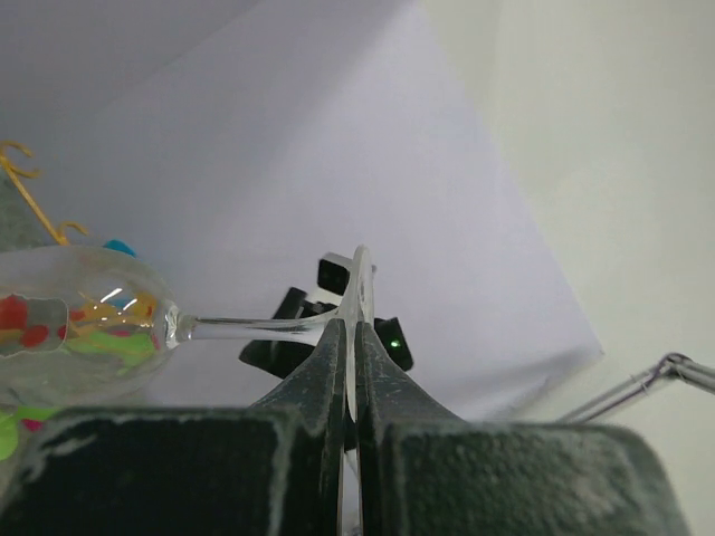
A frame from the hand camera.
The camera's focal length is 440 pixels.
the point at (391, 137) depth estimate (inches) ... 34.2
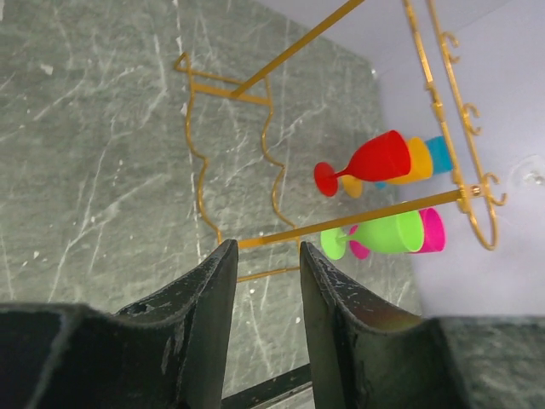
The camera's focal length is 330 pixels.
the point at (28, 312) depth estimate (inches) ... 1.3
